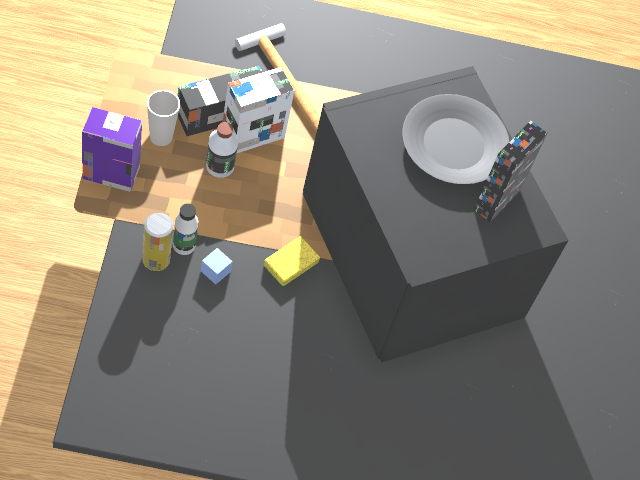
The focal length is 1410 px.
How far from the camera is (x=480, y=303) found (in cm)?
259.9

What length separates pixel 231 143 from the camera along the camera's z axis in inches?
108.07

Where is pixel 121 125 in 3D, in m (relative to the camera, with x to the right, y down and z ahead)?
(-0.375, -0.216, 2.660)

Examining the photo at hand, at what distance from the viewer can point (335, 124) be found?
256.4cm

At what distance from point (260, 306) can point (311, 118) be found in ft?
1.46

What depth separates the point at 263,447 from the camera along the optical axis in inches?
100.05

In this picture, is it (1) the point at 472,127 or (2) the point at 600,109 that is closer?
(1) the point at 472,127

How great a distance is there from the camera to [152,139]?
2.83 metres

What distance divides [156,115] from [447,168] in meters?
0.59

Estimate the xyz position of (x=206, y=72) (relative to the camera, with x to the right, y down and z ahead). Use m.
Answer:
(-0.238, -0.351, 2.953)

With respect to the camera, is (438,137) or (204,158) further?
(204,158)

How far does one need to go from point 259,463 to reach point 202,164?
646 mm

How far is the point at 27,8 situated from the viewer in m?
3.88

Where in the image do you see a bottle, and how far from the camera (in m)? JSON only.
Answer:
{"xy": [222, 151], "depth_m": 2.746}

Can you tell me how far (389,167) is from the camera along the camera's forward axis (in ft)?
8.30

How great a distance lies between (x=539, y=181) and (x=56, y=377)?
1237 millimetres

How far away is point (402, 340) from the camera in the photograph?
260.5cm

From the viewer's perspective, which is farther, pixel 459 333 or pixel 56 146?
pixel 56 146
